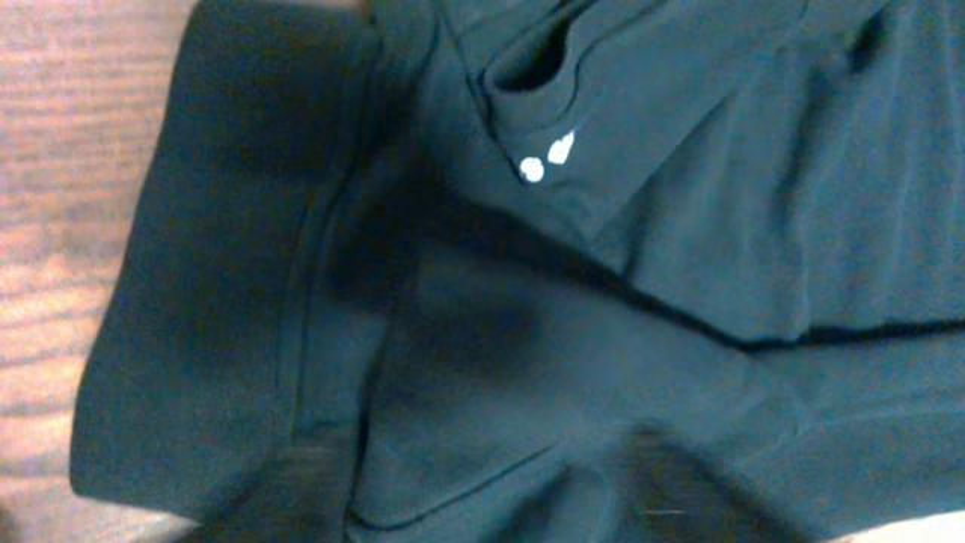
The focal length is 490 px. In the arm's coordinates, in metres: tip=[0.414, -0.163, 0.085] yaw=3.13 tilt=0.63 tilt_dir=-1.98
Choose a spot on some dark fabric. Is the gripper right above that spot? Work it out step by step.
Dark fabric: pixel (410, 315)
Going straight down, the gripper lands at: (426, 399)
Offset right in the image ≈ -0.005 m
Offset up in the image ≈ 0.027 m
Image right, in the arm's axes = (cos(yaw), sin(yaw)) = (cos(3.13), sin(3.13)) = (-1.000, 0.012)
Image up, in the arm's axes = (-sin(yaw), cos(yaw)) = (-0.012, -1.000)
Move = offset right × image right + offset up × image up = -0.005 × (-1.000, 0.012) + 0.027 × (-0.012, -1.000) = (0.005, -0.027) m
Target = tip + move = (0.414, -0.163) + (0.005, -0.027) = (0.419, -0.190) m
Length of the move = √(0.005² + (-0.027)²) = 0.027 m
Lined up (within 0.02 m)? 0.027 ≥ 0.02, so no
